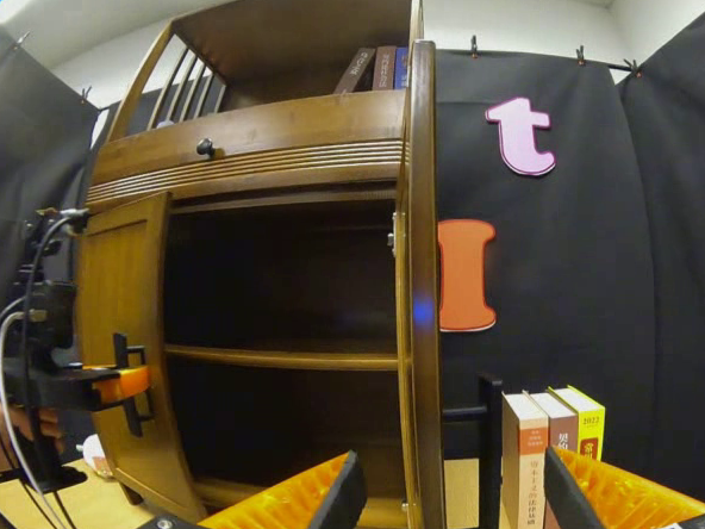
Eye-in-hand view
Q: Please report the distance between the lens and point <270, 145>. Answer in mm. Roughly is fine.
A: 509 millimeters
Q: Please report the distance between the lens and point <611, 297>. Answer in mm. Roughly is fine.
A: 822 millimeters
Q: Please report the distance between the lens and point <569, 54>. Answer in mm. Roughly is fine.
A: 997 millimeters
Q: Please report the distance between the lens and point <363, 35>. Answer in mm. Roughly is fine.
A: 779 millimeters
